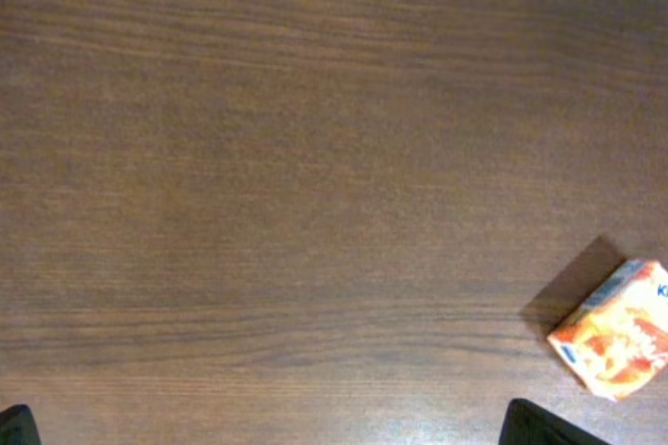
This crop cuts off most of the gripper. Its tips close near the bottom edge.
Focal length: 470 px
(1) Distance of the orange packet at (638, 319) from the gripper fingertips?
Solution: About 281 mm
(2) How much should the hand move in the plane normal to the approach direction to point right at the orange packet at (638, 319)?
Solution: 216 mm to the right; 79 mm down
